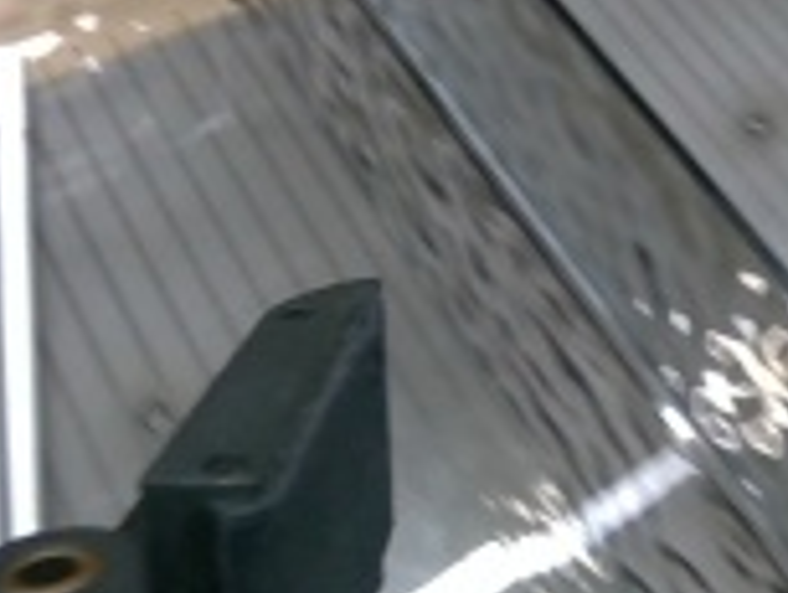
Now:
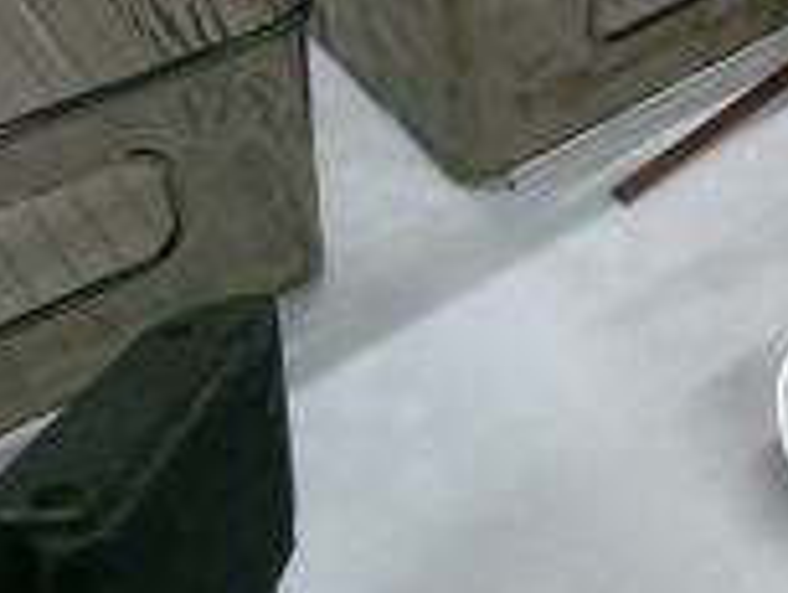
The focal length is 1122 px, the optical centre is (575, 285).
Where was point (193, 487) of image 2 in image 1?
on the gripper
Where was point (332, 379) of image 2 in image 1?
out of view
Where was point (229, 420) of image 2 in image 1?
on the gripper
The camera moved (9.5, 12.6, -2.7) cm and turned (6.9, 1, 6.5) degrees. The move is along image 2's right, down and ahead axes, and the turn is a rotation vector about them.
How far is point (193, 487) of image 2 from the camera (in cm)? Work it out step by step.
Match in image 1: it moves with the camera, so can't triangulate
Depth: about 7.6 cm
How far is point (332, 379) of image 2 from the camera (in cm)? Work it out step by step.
Match in image 1: out of view, so can't triangulate
Depth: about 24.5 cm
